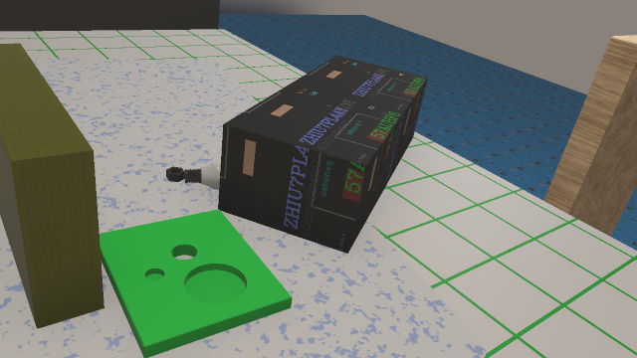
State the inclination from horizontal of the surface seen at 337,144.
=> 0°.
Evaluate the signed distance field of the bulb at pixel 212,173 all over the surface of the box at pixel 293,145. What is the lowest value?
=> 0.6 centimetres.
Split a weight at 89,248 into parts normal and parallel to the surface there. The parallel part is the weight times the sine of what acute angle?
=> 90°.
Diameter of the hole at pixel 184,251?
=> 1.6 centimetres.
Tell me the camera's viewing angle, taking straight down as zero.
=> 62°.
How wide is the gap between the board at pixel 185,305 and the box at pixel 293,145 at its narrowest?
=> 0.9 centimetres.
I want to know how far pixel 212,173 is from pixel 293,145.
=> 8.9 centimetres.
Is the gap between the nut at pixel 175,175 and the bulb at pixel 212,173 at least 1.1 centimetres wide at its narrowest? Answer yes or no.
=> No.
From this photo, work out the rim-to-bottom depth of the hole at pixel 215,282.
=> 0.5 centimetres.
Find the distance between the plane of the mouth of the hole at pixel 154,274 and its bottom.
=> 0.4 centimetres.
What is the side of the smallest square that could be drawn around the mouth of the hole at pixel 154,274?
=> 1.1 centimetres.
